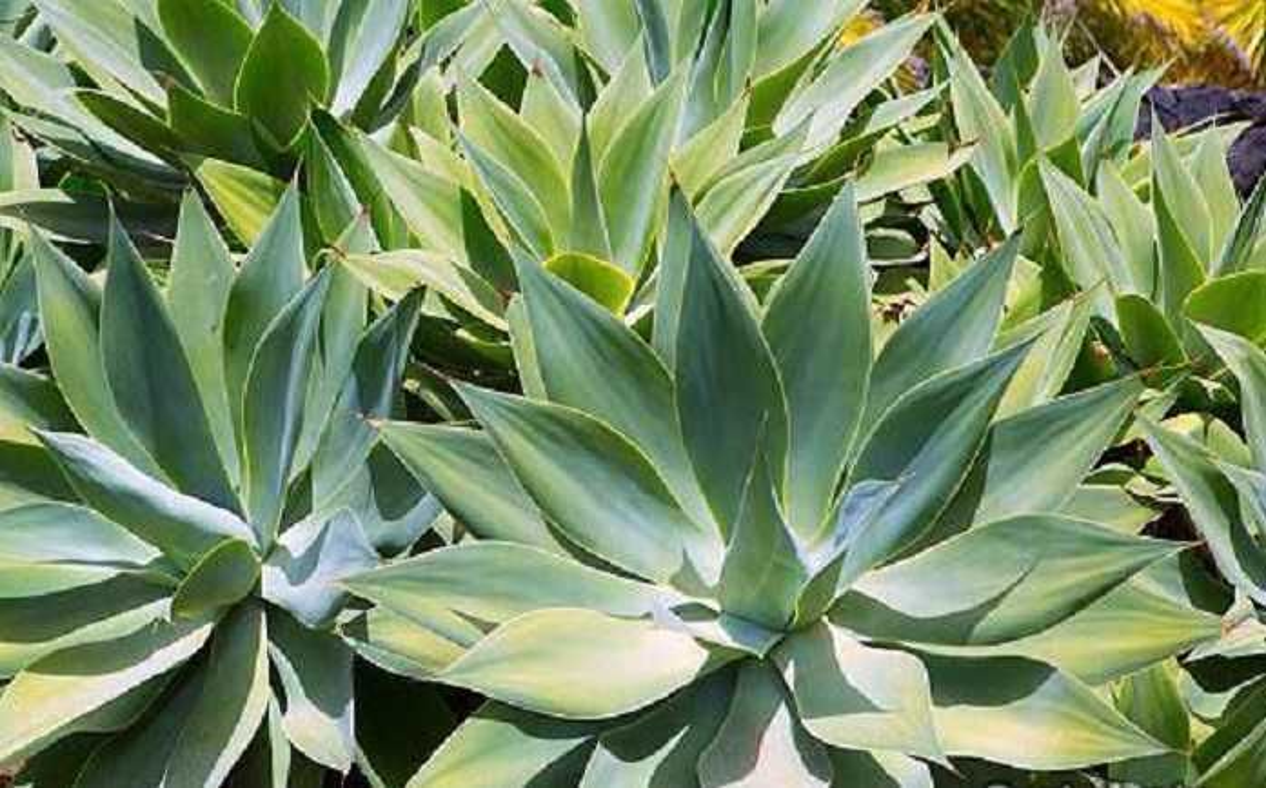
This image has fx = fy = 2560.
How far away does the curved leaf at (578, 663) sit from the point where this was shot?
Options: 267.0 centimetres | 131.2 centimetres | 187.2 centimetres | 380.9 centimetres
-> 267.0 centimetres
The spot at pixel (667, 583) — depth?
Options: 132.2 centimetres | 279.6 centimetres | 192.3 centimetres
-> 279.6 centimetres
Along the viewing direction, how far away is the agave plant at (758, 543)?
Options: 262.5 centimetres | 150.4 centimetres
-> 262.5 centimetres
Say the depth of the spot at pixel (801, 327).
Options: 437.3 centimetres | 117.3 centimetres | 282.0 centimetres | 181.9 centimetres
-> 282.0 centimetres
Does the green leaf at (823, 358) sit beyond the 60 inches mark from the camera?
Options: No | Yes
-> Yes
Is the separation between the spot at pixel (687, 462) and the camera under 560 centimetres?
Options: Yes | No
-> Yes
